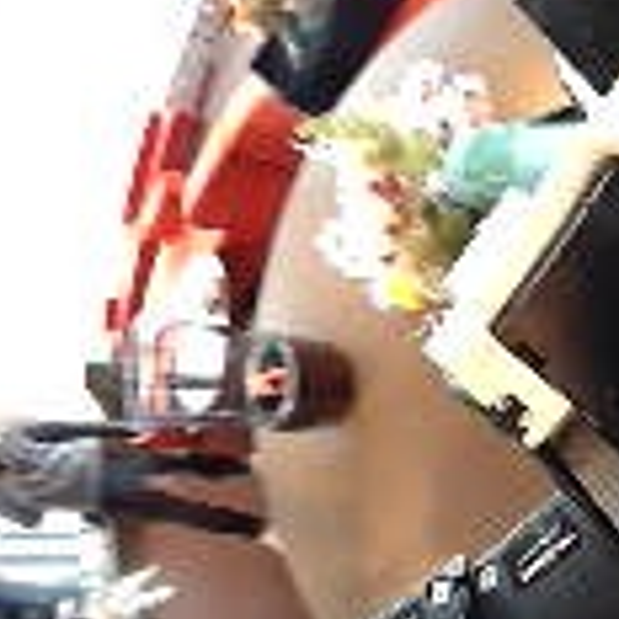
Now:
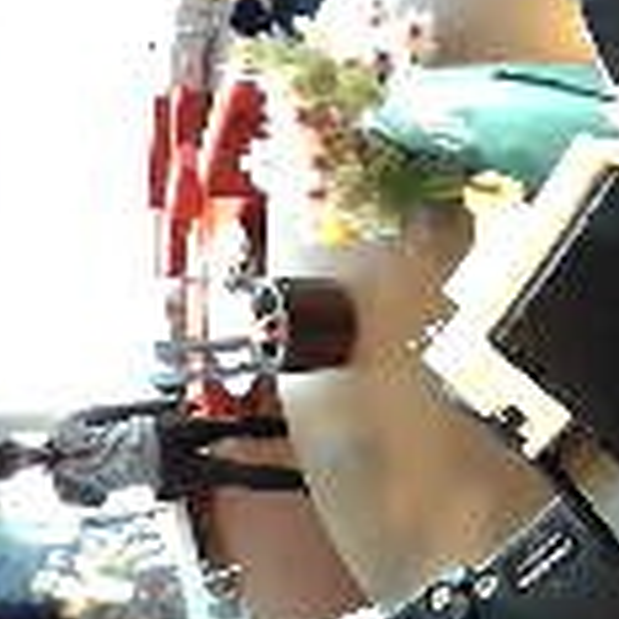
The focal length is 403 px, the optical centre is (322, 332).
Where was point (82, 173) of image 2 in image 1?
[62, 175]
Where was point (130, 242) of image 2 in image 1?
[93, 255]
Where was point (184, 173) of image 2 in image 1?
[167, 198]
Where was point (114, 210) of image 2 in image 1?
[86, 220]
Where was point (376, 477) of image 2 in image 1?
[357, 534]
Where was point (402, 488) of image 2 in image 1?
[385, 546]
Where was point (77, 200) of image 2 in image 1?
[51, 201]
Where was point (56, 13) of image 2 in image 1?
[68, 10]
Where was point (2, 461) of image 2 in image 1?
out of view
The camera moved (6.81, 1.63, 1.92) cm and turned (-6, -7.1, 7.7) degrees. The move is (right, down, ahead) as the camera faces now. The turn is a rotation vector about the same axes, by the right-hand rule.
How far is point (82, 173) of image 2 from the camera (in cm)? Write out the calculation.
Same point in image 1: (62, 175)
Lens distortion: too large to triangulate
Estimated depth ~ 413.4 cm
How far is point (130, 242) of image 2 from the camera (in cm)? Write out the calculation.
Same point in image 1: (93, 255)
Lens distortion: too large to triangulate
Estimated depth ~ 461.1 cm
